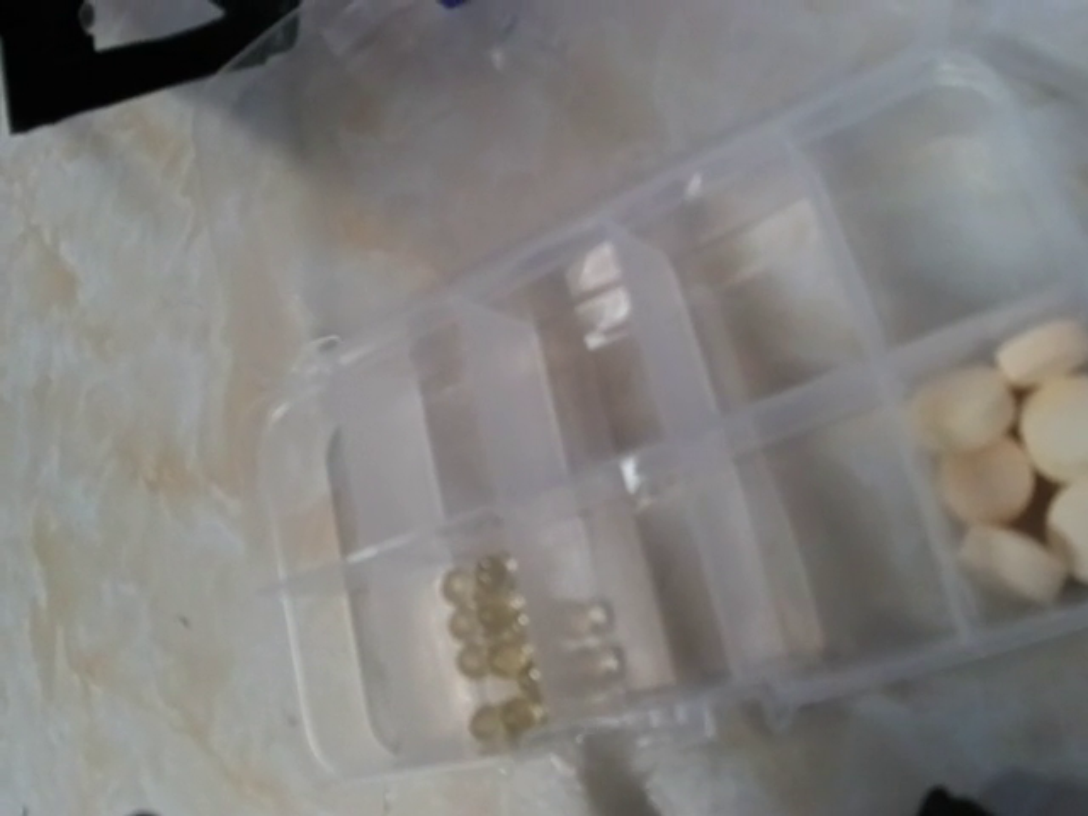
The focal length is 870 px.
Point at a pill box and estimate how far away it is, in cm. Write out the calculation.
Location: (648, 407)
Edges: (609, 201), (759, 705)
Apparent size = sqrt((759 - 609)^2 + (705 - 201)^2) = 526 px
Real size: about 7.8 cm
Depth = focal length * real size / apparent size = 870 * 7.8 / 526 = 12.9 cm
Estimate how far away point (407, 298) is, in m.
0.155
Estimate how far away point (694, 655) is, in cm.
11.6
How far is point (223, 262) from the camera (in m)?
0.188
